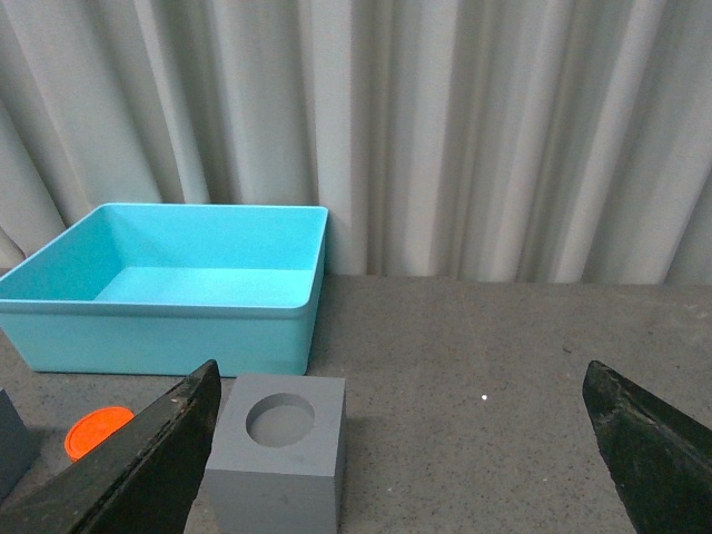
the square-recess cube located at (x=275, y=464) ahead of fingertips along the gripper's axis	110 mm.
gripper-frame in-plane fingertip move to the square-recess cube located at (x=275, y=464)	61 mm left; 182 mm down.
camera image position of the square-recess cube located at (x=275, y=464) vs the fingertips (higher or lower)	Lower.
